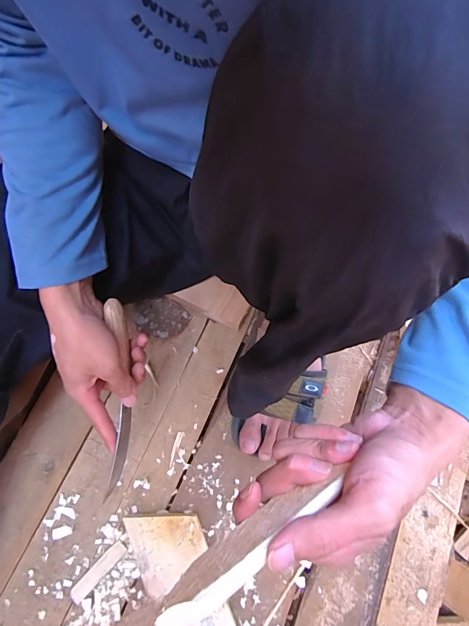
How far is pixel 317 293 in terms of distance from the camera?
0.154 metres

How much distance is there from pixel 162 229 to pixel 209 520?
0.390m

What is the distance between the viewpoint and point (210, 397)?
0.550 m

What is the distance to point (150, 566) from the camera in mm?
456

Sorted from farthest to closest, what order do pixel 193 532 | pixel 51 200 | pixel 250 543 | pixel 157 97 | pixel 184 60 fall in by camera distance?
pixel 193 532 → pixel 51 200 → pixel 157 97 → pixel 184 60 → pixel 250 543

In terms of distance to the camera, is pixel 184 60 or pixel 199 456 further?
pixel 199 456

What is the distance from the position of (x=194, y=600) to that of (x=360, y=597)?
39.7 centimetres

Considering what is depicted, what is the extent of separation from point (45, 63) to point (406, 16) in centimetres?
31.4

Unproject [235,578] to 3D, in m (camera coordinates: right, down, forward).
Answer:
(0.000, 0.136, 0.187)

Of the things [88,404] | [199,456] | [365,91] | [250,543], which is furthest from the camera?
[199,456]

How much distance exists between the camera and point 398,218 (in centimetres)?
12.2

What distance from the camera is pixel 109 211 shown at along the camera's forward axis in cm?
41.9

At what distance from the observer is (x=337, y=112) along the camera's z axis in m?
0.113

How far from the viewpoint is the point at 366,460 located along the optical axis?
0.698 feet

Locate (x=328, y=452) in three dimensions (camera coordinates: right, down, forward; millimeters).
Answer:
(62, 93, 241)

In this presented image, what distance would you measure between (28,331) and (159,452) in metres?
0.248

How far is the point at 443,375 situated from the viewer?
0.259 meters

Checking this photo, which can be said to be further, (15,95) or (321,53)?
(15,95)

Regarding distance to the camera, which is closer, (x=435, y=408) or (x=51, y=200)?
(x=435, y=408)

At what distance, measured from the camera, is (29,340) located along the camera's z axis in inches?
15.90

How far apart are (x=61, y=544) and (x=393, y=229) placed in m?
0.565

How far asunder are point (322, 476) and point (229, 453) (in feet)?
1.031

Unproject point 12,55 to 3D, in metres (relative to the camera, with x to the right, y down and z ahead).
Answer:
(-0.181, -0.210, 0.296)
